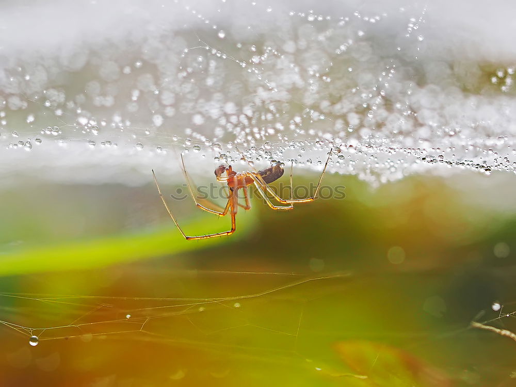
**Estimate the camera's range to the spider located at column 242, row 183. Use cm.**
I'd say 3.2 centimetres.

